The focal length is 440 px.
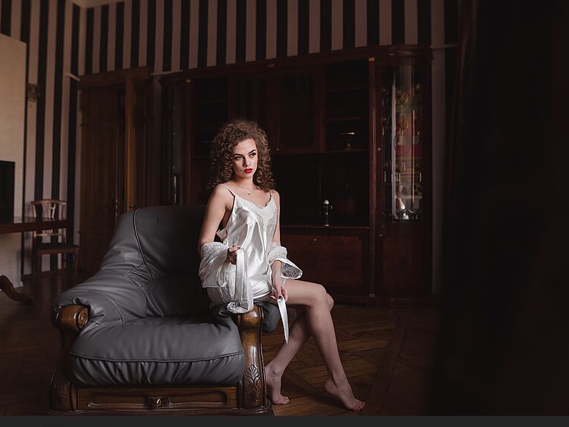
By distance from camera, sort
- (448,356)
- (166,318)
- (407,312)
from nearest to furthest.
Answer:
(448,356), (166,318), (407,312)

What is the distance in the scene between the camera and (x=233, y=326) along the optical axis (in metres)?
1.79

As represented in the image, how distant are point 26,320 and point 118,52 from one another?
4.18 metres

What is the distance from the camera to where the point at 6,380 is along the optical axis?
229 centimetres

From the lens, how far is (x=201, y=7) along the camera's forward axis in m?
5.75

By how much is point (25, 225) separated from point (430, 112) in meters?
3.87

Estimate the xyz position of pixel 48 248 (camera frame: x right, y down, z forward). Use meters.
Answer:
(-2.59, 0.38, 4.70)

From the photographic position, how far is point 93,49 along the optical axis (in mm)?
6338

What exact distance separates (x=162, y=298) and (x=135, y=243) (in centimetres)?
34

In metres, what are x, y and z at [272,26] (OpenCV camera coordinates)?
(-0.15, -2.29, 5.39)

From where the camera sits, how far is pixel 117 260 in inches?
87.9

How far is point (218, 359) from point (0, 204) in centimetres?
425

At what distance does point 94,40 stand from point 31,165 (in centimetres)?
210

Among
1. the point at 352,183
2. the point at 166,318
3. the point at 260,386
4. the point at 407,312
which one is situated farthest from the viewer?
the point at 352,183

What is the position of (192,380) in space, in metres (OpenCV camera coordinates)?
(-0.36, 0.66, 1.68)

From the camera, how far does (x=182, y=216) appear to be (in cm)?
237

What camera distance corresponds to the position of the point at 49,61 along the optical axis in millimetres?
5844

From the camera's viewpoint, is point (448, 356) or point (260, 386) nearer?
point (448, 356)

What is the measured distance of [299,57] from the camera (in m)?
4.58

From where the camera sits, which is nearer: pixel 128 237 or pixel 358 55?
pixel 128 237

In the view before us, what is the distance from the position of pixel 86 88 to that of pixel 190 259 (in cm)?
462

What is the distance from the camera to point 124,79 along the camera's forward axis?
5562 mm
